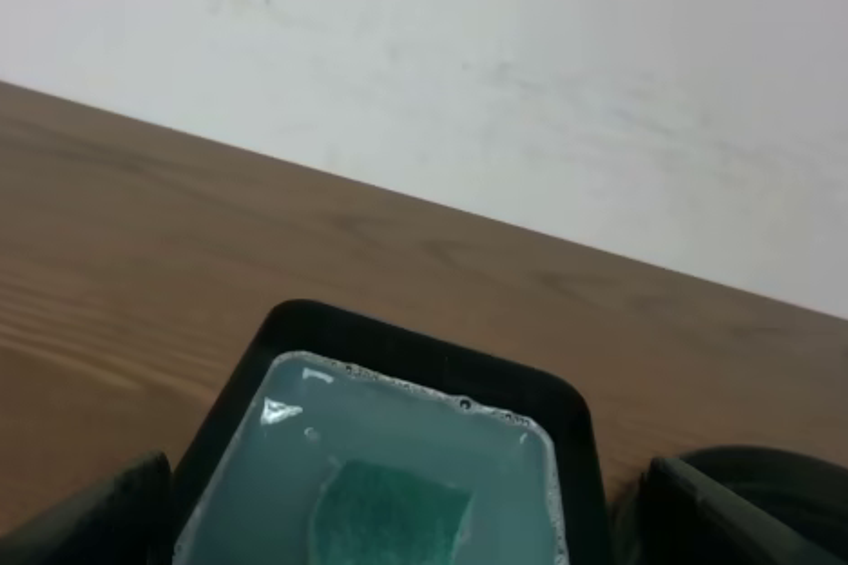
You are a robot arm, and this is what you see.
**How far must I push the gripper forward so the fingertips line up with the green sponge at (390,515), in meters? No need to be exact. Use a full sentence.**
Along the tool axis, the green sponge at (390,515) sits beyond the tool tip by 0.11 m.

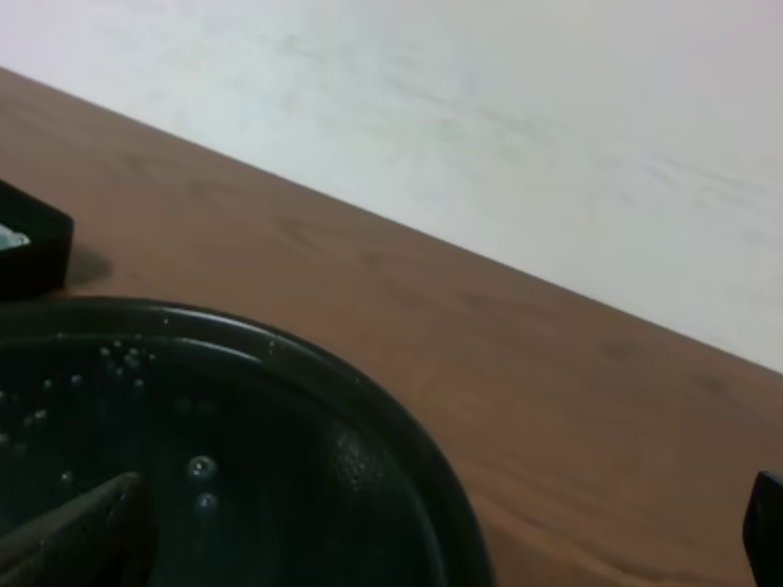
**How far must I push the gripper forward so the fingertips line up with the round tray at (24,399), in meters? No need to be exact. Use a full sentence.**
Along the tool axis, the round tray at (24,399) sits beyond the tool tip by 0.19 m.

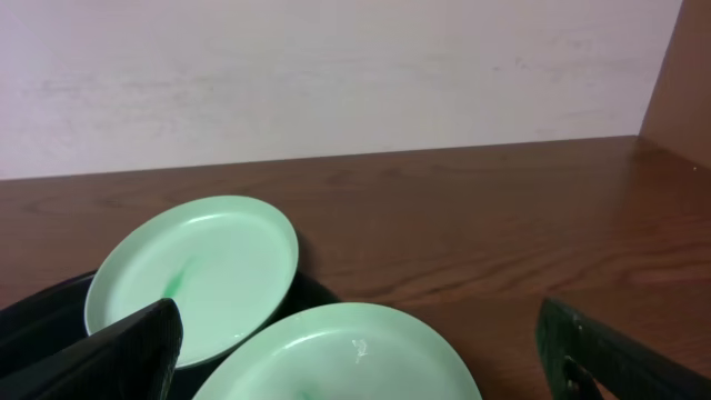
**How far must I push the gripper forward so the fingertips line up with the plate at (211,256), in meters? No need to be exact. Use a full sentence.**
Along the tool axis, the plate at (211,256) sits beyond the tool tip by 0.23 m.

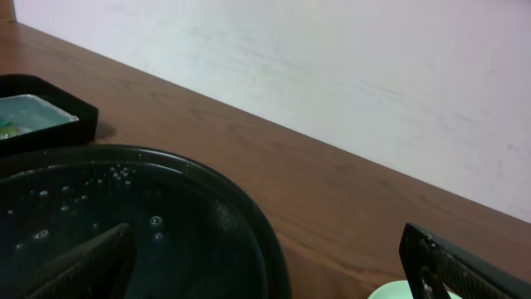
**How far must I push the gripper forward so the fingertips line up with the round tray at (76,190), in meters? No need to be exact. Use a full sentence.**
Along the tool axis, the round tray at (76,190) sits beyond the tool tip by 0.19 m.

